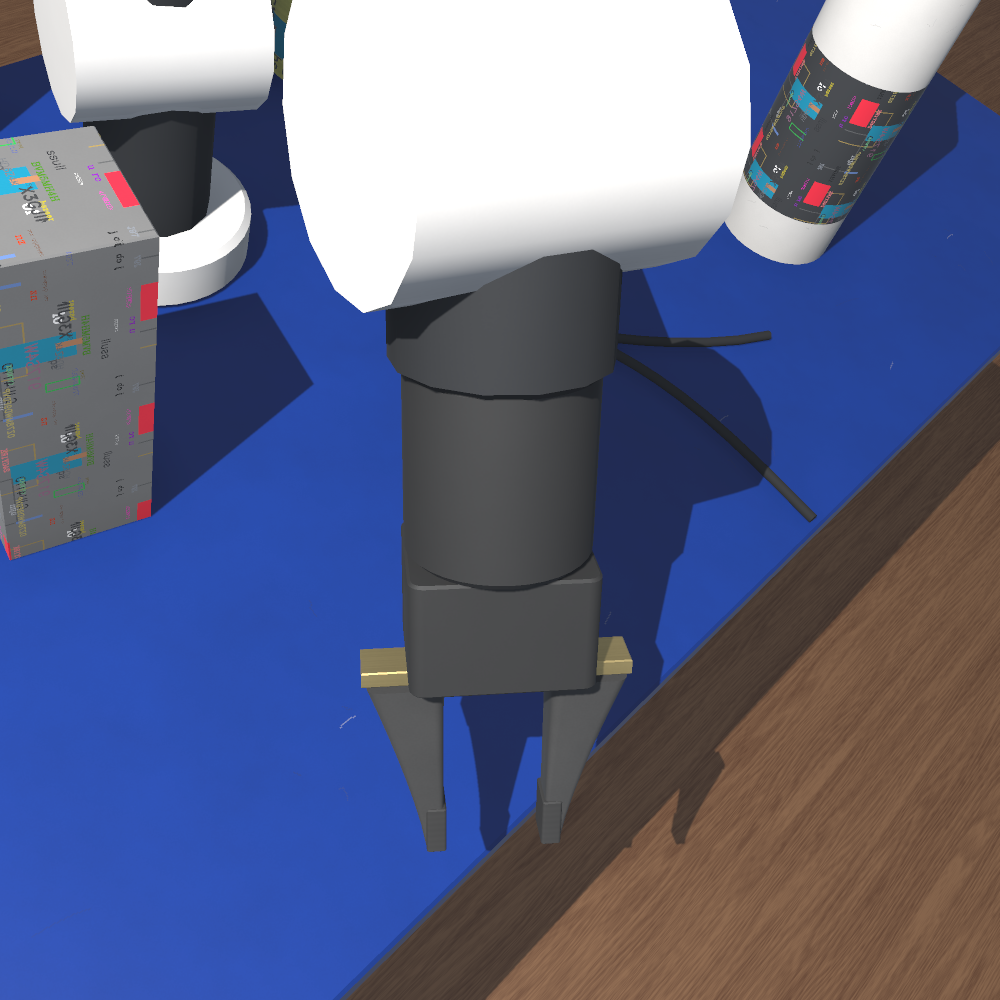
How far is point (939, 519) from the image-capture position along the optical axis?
2.070m

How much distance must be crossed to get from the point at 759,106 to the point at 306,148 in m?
0.768

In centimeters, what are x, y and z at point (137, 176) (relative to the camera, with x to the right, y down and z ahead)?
(-20.4, -18.2, 66.2)

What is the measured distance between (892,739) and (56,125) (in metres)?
1.457

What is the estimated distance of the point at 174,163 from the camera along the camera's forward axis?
661 mm

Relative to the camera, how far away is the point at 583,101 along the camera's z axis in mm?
299

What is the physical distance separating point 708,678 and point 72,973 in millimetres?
1353

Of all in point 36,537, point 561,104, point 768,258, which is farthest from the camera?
point 768,258

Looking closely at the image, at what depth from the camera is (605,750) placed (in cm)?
163.6

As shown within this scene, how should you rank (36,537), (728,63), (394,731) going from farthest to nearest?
1. (36,537)
2. (394,731)
3. (728,63)

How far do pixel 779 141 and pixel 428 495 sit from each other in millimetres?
578

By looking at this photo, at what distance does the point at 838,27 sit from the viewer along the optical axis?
76.7cm

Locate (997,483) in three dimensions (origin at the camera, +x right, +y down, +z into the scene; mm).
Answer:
(914, -30, 2163)

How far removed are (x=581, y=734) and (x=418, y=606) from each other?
3.55 inches

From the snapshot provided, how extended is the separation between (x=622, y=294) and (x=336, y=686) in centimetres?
37.4

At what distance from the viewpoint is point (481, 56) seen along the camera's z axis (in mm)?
286

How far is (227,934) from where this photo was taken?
514 millimetres

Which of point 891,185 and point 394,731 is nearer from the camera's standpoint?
point 394,731

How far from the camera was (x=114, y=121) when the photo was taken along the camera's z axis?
2.086 ft

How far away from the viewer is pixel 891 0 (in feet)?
2.406

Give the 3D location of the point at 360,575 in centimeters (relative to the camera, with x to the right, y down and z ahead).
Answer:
(-7.6, 4.1, 63.9)

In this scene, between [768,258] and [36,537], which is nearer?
[36,537]

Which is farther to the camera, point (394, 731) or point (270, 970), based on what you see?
point (270, 970)
